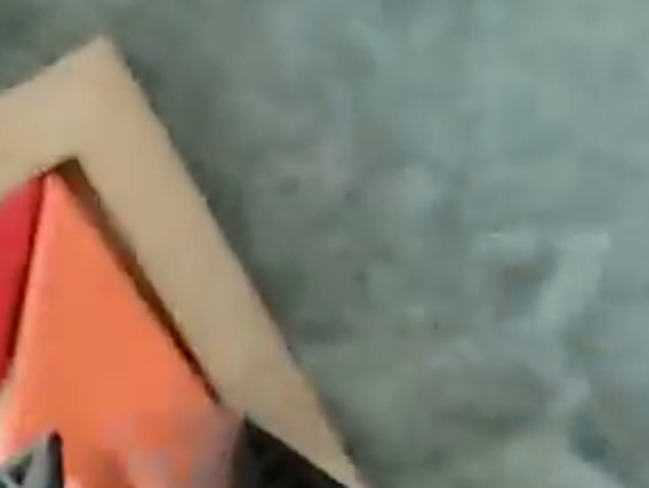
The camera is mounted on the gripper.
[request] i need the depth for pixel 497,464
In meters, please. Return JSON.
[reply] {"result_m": 0.137}
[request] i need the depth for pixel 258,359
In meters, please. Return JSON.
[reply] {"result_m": 0.120}
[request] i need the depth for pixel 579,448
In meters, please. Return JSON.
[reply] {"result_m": 0.138}
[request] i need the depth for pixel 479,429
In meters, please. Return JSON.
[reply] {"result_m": 0.135}
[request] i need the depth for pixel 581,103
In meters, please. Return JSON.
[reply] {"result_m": 0.128}
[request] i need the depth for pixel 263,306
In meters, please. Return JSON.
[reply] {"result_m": 0.127}
